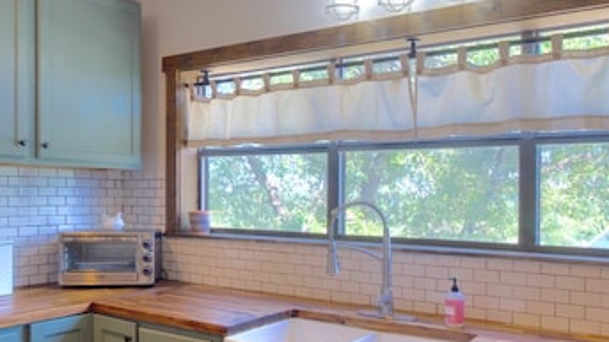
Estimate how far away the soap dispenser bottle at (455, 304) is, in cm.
211.1
